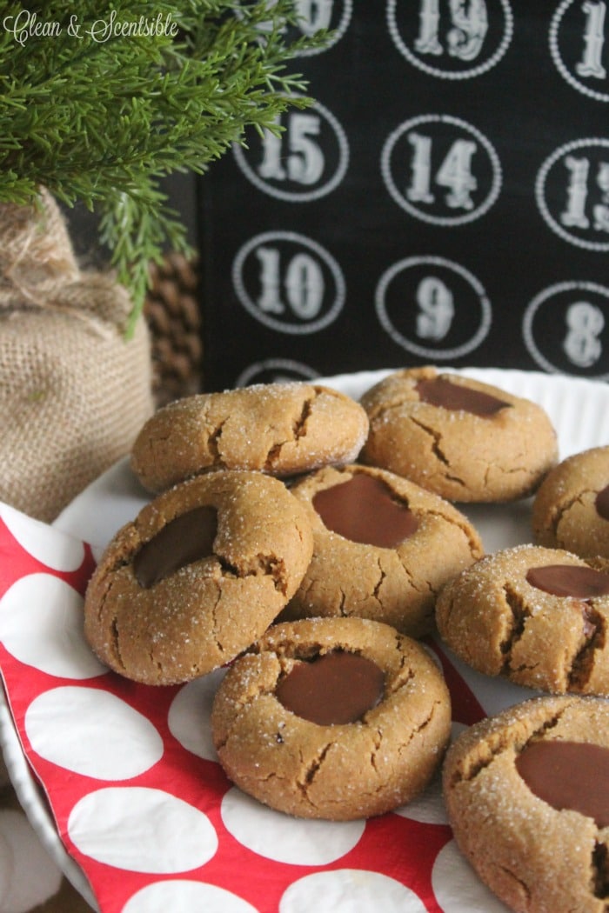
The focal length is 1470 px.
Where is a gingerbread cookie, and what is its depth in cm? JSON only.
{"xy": [332, 718], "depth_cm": 33.3}
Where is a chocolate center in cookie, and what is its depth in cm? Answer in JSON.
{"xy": [332, 689], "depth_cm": 34.1}
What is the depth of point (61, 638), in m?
0.37
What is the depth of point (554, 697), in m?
0.34
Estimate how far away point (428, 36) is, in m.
0.45
